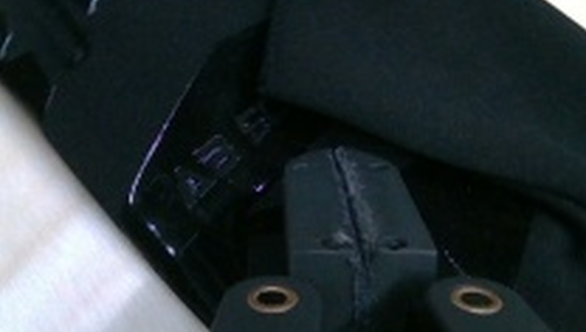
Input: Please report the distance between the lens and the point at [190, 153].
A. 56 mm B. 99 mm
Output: B
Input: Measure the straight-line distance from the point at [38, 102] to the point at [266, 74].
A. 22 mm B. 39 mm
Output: B
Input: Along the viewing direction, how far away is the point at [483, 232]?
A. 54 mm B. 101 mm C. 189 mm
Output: B
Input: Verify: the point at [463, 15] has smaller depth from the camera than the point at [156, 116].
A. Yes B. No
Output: B
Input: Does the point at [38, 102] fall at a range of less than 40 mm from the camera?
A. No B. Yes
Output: A
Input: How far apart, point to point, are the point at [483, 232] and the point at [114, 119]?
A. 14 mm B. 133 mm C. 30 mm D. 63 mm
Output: D
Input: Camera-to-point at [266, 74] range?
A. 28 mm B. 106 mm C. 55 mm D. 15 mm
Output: B
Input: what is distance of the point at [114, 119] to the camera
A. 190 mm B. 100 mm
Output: B
